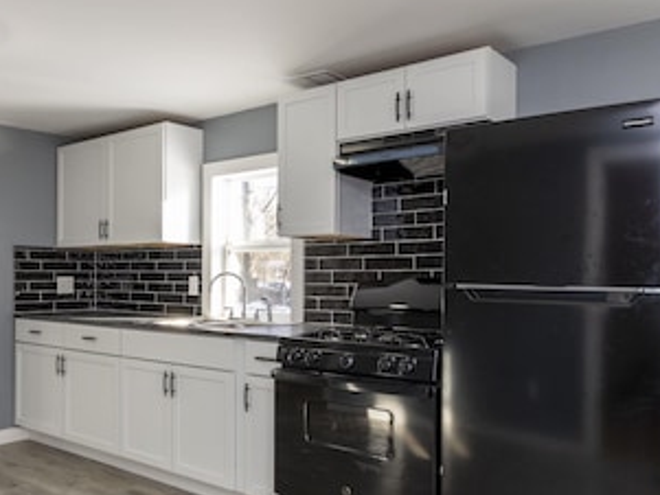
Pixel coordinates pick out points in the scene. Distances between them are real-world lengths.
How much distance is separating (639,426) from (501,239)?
2.37 feet

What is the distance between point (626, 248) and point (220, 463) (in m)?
2.19

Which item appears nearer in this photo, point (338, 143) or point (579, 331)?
point (579, 331)

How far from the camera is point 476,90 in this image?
288 cm

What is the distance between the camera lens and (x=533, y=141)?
7.44 feet

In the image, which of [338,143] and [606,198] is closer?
[606,198]

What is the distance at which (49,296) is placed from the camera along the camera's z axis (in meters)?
4.84

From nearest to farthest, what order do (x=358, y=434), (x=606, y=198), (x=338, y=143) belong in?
1. (x=606, y=198)
2. (x=358, y=434)
3. (x=338, y=143)

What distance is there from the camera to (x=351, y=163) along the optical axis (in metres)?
3.20

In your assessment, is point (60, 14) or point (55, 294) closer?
point (60, 14)

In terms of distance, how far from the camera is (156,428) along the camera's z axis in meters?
3.60

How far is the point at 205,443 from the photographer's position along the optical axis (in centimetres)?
336

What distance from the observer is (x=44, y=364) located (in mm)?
4326

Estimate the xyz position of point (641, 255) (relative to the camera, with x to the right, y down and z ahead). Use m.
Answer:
(0.92, 0.03, 2.04)

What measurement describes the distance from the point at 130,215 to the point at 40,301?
3.64 feet

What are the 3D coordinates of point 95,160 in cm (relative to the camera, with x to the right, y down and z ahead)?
(-165, -60, 463)

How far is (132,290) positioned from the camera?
16.1 feet

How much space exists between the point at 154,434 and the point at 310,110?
6.42 feet

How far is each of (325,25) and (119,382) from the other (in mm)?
2324

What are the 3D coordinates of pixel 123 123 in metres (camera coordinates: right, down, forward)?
(-1.42, -0.84, 4.55)

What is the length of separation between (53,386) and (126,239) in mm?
1080

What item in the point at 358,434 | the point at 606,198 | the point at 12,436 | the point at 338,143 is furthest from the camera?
the point at 12,436

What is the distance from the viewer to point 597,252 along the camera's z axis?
2.11 metres
